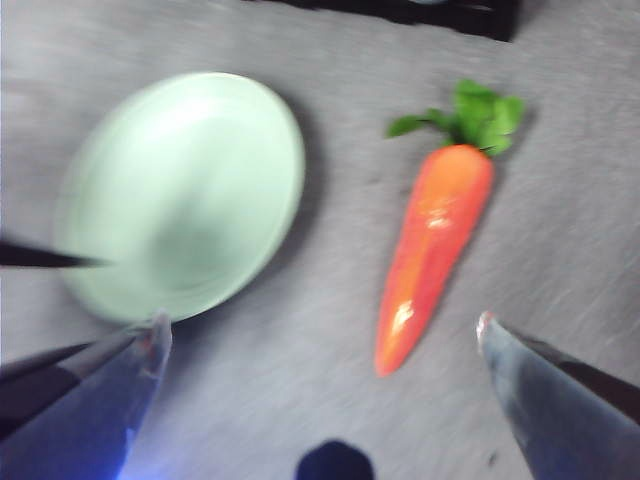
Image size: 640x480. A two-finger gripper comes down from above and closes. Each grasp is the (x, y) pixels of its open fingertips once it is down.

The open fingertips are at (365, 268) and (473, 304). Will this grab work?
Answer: Yes

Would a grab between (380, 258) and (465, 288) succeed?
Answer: Yes

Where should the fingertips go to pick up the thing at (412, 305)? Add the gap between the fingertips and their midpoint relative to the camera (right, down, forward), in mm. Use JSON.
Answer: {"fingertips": [[383, 250], [470, 280]], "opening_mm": 56, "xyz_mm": [60, 16, 280]}

